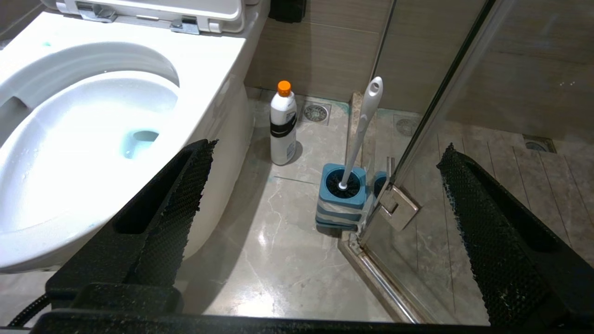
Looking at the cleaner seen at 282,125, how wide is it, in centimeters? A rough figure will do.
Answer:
7 centimeters wide.
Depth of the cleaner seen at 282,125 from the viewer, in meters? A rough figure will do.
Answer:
The camera is 0.76 meters from the cleaner seen at 282,125.
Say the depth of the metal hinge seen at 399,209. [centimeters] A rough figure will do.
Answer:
About 48 centimeters from the camera.
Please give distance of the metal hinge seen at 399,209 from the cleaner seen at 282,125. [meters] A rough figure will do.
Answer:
It comes to 0.39 meters.
